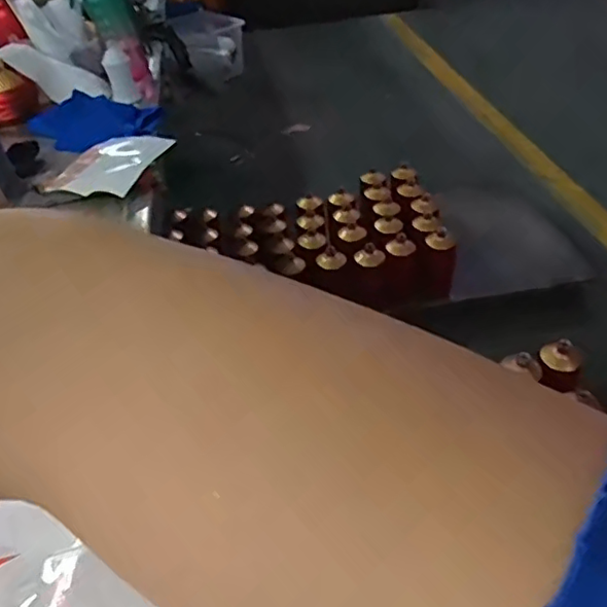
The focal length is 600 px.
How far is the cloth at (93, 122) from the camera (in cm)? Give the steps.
Edges: (40, 112), (155, 134)
Real size ≈ 22.0 cm
Size in the image = √((155 - 40)² + (134 - 112)²) = 117 px
Distance from the camera = focal length · real size / size in the image = 600 · 22.0 / 117 = 112.8 cm
